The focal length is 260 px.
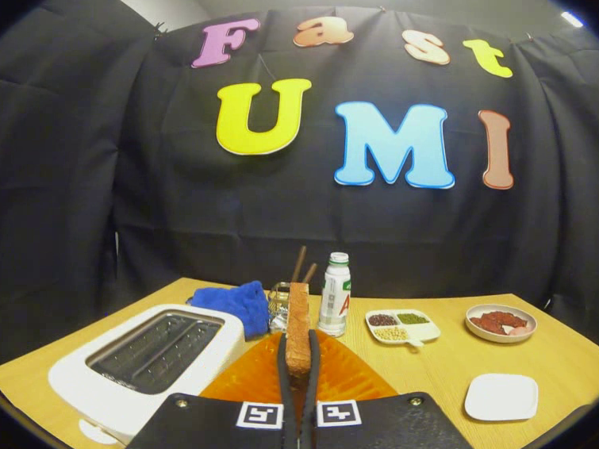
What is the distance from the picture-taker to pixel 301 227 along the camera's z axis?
74.1 cm

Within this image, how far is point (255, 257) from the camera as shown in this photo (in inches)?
30.05

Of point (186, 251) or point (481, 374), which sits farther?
point (186, 251)

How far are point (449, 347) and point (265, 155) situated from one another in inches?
29.35

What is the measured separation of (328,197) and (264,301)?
1.224ft

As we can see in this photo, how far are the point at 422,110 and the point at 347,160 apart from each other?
0.315 m

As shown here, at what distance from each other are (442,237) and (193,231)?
30.27 inches

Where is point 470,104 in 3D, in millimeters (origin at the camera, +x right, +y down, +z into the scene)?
(573, -471, 642)

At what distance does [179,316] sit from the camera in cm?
26.2

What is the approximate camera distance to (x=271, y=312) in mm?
509

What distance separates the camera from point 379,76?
686 millimetres

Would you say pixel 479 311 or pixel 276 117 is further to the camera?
pixel 276 117

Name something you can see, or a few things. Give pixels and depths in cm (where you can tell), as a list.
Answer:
- small white square tray (501,397)
- white bottle (335,294): 48.4 cm
- blue cloth (234,303): 50.2 cm
- orange ribbed plate (254,380): 8.6 cm
- wooden table (420,368): 36.2 cm
- white toaster (147,364): 15.8 cm

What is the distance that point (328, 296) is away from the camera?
19.23 inches

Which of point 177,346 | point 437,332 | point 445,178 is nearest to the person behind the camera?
point 177,346

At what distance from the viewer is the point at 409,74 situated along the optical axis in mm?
670

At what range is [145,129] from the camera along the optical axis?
2.616 ft

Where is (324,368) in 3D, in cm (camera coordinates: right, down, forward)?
(1.1, 7.2, 9.6)
